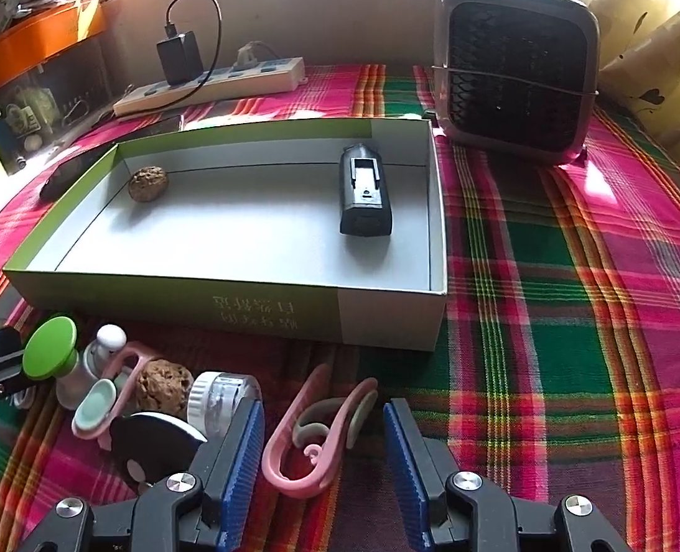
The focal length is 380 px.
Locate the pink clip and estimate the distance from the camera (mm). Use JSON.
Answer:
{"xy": [316, 451], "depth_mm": 110}

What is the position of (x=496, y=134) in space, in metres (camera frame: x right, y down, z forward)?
(0.112, -0.102, 0.244)

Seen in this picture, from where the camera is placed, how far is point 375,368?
14.7 centimetres

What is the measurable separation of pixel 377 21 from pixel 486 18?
325 mm

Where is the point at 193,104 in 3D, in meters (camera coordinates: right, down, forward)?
(-0.177, -0.216, 0.416)

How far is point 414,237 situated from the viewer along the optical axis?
0.197 m

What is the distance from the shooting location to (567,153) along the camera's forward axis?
0.757 feet

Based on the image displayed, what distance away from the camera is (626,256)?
184 mm

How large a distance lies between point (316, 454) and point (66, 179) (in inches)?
13.71

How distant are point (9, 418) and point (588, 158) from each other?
0.445 m

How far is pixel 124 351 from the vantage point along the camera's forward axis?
0.135 m

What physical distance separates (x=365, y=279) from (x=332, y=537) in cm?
11.4

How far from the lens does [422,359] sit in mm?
149

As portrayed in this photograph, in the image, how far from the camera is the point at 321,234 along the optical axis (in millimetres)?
205

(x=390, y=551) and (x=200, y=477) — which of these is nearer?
(x=200, y=477)

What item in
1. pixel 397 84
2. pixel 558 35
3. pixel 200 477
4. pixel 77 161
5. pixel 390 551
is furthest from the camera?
pixel 397 84

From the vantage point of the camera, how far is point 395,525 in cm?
10.4

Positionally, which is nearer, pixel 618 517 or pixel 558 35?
pixel 618 517
